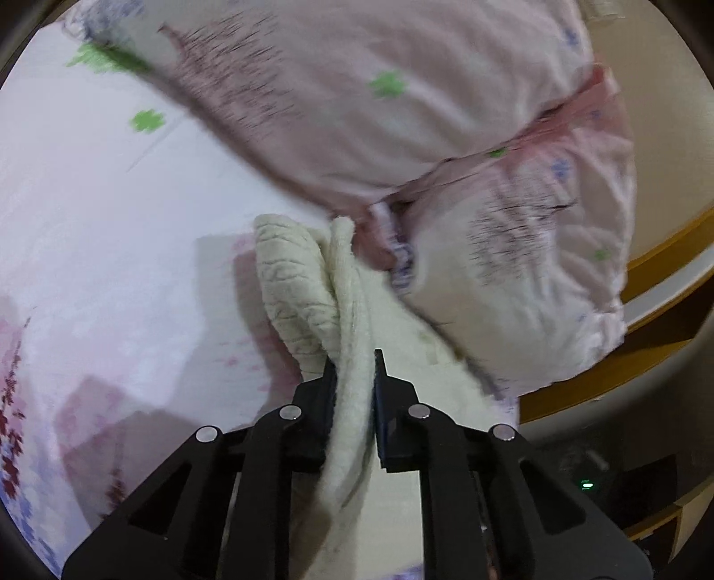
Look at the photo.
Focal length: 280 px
how far away is pixel 332,426 from the camera in this shot
[A] 4.9cm
[B] 8.0cm
[B]

Determine whether pixel 459,341 is positioned at a distance of less than 56cm from the camera.
[A] Yes
[B] No
[A]

distance from camera to pixel 537,266?
[A] 25.4cm
[B] 40.8cm
[A]

how far away is pixel 332,426 from pixel 537,266
[A] 28.0cm
[B] 93.0cm
[C] 41.7cm
[D] 62.3cm
[A]

Estimate the camera's range to pixel 558,300.
[A] 28.3cm
[B] 43.8cm
[A]

Estimate the camera's range to pixel 358,402.
[A] 18.0cm
[B] 8.8cm
[C] 12.6cm
[B]

Please give distance of pixel 558,300 from pixel 358,402.
[A] 32.4cm
[B] 50.4cm
[A]

